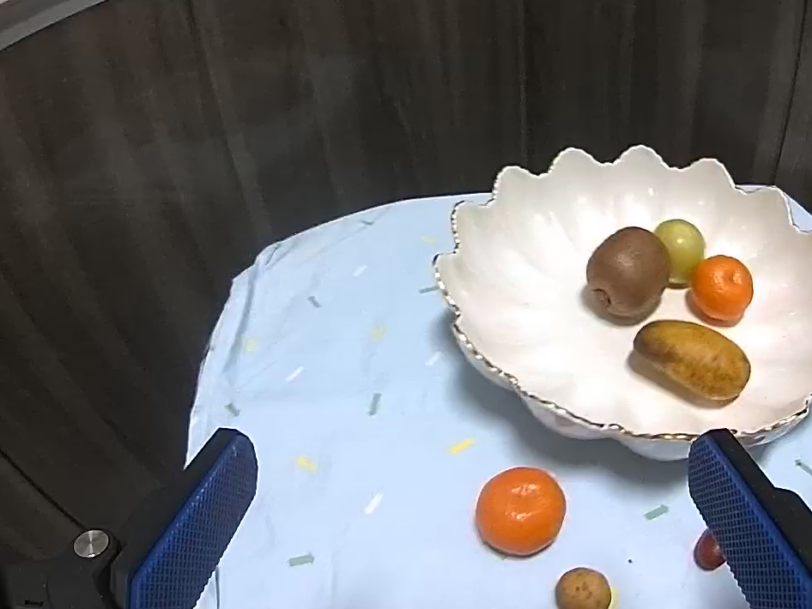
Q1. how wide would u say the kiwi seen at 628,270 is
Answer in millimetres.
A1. 62 millimetres.

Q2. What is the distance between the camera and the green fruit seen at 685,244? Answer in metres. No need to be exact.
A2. 0.37 metres.

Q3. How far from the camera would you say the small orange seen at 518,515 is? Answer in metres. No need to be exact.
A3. 0.24 metres.

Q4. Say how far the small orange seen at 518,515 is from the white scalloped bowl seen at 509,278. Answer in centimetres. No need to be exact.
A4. 19 centimetres.

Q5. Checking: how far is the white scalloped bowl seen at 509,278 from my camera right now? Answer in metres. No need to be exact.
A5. 0.39 metres.

